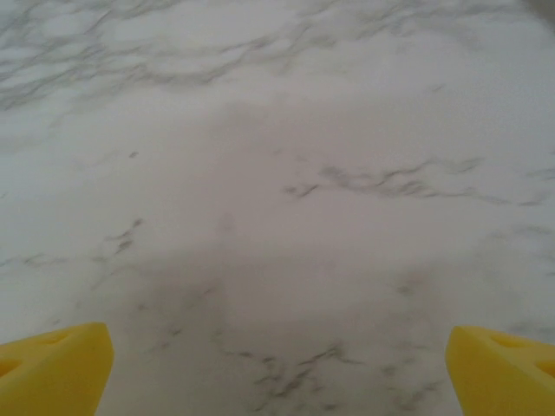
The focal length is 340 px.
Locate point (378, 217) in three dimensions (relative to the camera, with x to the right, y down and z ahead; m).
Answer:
(0.044, 0.003, 0.147)

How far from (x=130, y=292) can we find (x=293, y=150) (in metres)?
0.094

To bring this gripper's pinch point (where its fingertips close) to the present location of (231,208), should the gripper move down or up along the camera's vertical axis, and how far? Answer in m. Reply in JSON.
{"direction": "up", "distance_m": 0.037}

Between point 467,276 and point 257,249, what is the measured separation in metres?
0.085

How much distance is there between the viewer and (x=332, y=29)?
21.4 cm

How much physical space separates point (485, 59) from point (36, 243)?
256mm

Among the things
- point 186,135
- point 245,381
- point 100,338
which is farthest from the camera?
point 186,135

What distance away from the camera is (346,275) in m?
0.134

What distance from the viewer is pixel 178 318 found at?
123 mm

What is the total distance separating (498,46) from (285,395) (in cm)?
23.7

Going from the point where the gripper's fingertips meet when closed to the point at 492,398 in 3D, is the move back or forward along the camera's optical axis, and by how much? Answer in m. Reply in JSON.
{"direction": "back", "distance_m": 0.018}

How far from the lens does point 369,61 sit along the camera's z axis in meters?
0.200

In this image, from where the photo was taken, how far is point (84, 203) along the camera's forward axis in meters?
0.144

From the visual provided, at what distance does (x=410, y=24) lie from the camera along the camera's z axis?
0.724ft

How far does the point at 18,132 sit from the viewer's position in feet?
0.530

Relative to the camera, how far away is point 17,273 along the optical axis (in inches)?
5.04

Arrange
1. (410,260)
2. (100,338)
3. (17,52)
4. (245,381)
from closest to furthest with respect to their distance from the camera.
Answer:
1. (100,338)
2. (245,381)
3. (410,260)
4. (17,52)

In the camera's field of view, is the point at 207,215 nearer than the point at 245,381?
No

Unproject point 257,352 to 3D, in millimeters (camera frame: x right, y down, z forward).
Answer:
(-7, 49, 118)

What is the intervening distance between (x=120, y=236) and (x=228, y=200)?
0.046 meters

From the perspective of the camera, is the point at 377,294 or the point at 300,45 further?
the point at 300,45

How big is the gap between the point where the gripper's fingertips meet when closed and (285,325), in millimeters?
31

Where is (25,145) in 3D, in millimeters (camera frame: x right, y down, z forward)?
(-118, -31, 158)

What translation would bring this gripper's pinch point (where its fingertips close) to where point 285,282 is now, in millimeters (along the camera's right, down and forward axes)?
(3, -9, 38)

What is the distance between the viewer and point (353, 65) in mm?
197

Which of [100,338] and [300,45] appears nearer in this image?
[100,338]

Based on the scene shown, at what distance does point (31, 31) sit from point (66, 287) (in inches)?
6.53
